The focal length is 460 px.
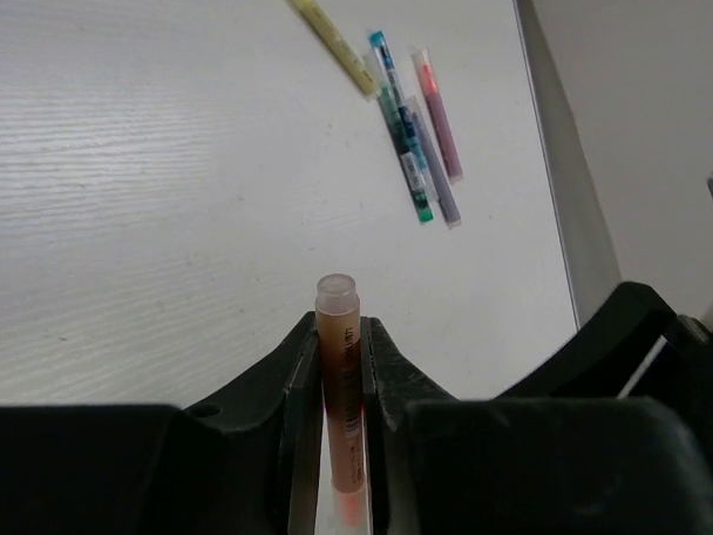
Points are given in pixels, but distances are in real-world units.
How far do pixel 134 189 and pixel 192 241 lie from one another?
3.7 cm

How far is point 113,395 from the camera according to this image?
206 mm

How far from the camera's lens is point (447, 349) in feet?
1.301

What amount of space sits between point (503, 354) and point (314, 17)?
352 mm

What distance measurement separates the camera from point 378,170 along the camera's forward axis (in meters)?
0.353

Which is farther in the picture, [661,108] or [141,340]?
[661,108]

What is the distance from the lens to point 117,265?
0.700 feet

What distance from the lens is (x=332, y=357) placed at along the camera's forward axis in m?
0.123

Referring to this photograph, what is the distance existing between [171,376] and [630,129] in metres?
0.632

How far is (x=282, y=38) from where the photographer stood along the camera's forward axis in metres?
0.297

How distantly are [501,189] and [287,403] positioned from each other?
18.39 inches

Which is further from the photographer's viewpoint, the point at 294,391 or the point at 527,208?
the point at 527,208

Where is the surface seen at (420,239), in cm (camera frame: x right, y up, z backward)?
(5.3, 2.3, -38.4)

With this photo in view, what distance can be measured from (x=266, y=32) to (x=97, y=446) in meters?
0.305

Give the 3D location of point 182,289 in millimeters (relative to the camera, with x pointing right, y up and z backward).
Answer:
(-89, -11, -234)

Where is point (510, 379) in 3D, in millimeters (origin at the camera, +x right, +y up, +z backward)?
(161, -117, -474)

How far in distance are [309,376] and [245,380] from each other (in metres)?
0.013

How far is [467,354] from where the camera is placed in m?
0.417

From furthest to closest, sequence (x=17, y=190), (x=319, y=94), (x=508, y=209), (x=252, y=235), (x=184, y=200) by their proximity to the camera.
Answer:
(x=508, y=209) > (x=319, y=94) > (x=252, y=235) > (x=184, y=200) > (x=17, y=190)

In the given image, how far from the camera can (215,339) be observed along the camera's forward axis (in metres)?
0.245

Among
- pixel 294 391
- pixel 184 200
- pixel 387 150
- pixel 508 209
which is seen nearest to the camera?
pixel 294 391

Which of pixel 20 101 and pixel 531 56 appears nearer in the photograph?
pixel 20 101

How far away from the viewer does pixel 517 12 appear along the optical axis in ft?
1.922
